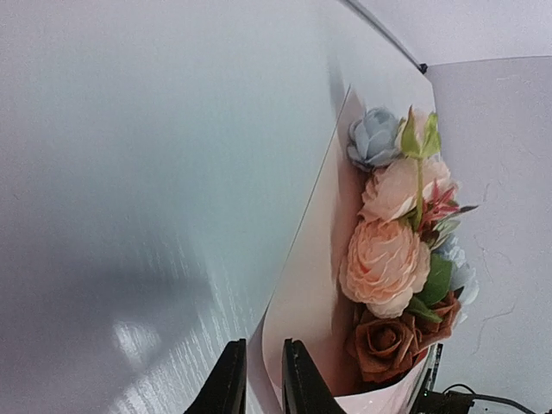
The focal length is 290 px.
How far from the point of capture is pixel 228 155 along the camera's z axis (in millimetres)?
117

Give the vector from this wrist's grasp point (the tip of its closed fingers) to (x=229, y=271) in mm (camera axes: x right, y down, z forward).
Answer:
(-16, -23, 24)

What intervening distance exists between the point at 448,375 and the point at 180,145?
0.988 metres

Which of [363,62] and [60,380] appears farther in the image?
[363,62]

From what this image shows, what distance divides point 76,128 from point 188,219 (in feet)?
0.164

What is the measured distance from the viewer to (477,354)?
0.611 metres

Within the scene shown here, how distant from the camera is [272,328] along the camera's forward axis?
0.138 metres

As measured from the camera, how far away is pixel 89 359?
2.80 inches

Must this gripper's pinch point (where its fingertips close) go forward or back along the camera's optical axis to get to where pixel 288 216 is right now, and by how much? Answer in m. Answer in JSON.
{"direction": "forward", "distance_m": 0.053}

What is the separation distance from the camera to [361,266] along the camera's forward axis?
170mm

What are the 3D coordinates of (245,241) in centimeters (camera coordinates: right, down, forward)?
(-1.0, 1.7, 12.5)

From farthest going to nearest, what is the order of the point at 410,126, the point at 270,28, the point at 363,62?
the point at 363,62 → the point at 410,126 → the point at 270,28

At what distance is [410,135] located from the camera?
158mm

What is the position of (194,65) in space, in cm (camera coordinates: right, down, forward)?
(-2.8, -5.2, 10.3)

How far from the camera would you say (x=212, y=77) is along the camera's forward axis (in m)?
0.109

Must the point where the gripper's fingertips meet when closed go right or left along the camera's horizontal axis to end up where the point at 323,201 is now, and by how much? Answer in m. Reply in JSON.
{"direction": "right", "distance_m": 0.033}

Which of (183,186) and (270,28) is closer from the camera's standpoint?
(183,186)

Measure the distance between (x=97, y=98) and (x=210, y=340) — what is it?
9.8 cm

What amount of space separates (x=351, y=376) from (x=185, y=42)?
256 mm

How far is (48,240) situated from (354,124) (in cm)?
19.8

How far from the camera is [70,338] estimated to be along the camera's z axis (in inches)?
2.66

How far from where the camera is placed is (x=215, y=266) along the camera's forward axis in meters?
0.112

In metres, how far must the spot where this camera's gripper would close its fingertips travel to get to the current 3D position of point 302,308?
0.067

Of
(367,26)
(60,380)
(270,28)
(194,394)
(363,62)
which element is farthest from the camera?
(367,26)

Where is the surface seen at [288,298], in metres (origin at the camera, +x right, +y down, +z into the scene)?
(0.010, 0.051, 0.148)

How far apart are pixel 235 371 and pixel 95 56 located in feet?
0.337
